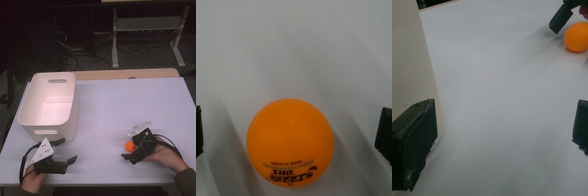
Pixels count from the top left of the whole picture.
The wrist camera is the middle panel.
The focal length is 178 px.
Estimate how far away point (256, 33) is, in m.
0.134
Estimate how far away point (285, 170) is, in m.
0.066
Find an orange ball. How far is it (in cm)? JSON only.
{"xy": [290, 142], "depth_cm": 6.7}
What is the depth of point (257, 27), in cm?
13.6
